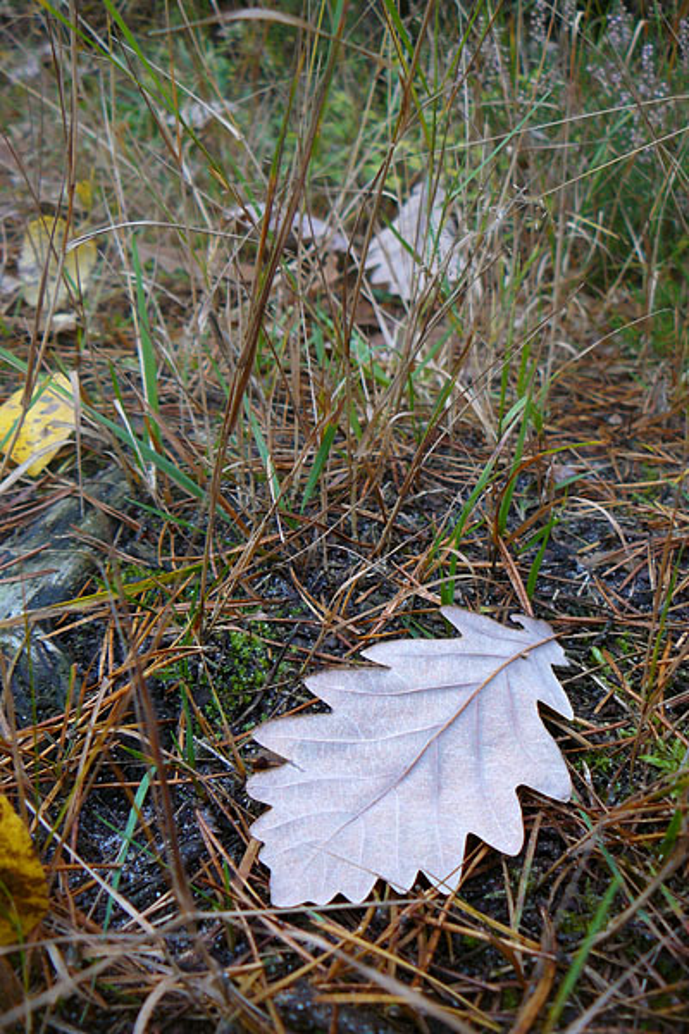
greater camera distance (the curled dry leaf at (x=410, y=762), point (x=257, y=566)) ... point (x=257, y=566)
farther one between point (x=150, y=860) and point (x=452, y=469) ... point (x=452, y=469)
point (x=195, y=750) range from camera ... 33.4 centimetres
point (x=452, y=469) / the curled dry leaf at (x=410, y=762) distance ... 17.4 centimetres
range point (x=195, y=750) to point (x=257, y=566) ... 8.8 centimetres
